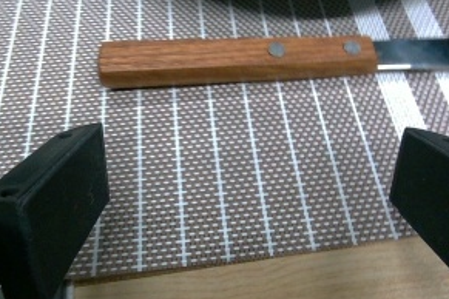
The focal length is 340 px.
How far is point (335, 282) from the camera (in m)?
0.096
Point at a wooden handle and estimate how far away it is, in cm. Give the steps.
Location: (175, 62)
Edges: (99, 66), (373, 53)
Apparent span = √((373 − 99)² + (66 − 53)²) = 274 px
Actual span ≈ 9.7 cm
Depth = focal length × actual span ÷ apparent span = 340 × 9.7 ÷ 274 = 12.0 cm
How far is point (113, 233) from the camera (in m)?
0.101
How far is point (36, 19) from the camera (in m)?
0.137
